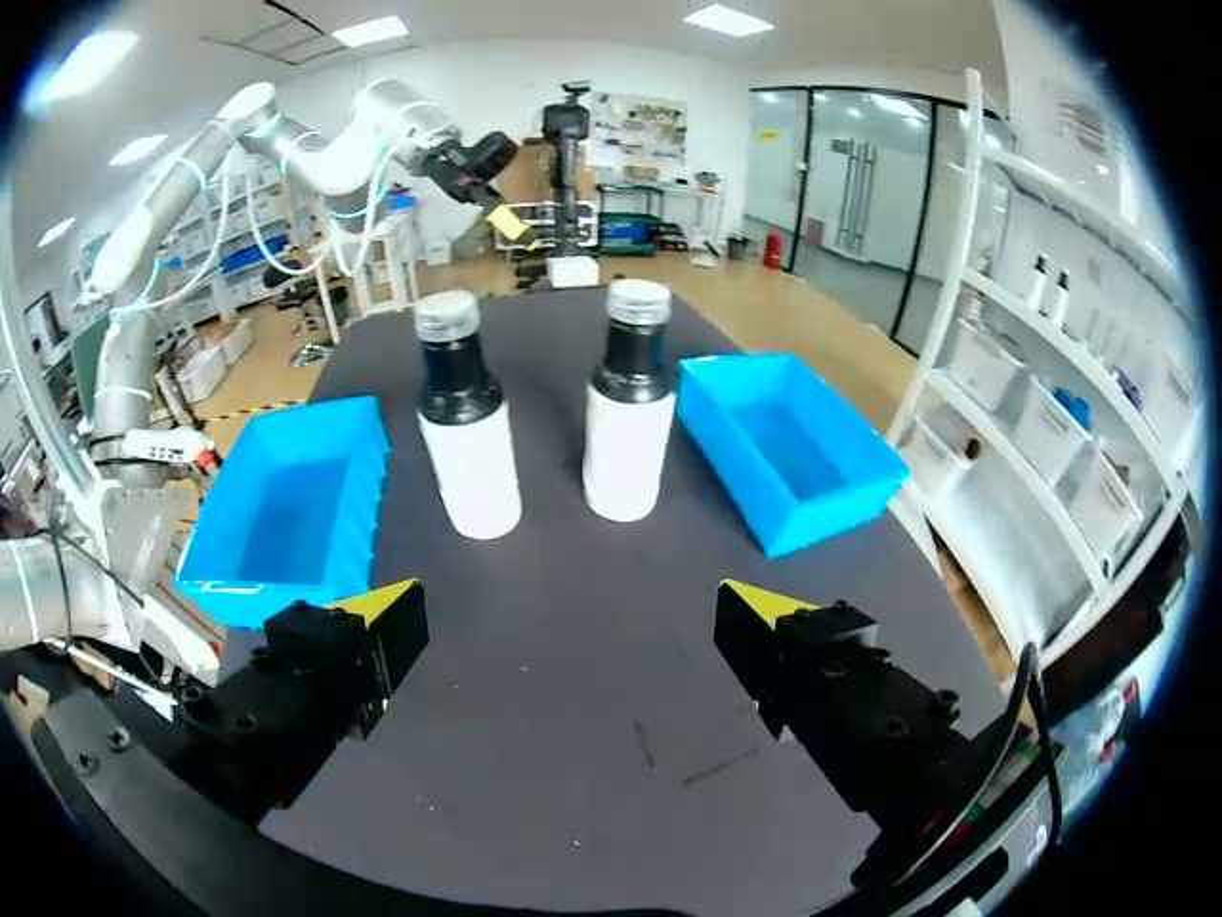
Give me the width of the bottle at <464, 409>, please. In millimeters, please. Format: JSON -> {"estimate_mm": 62}
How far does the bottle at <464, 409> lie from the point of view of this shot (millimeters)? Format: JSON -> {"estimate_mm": 248}
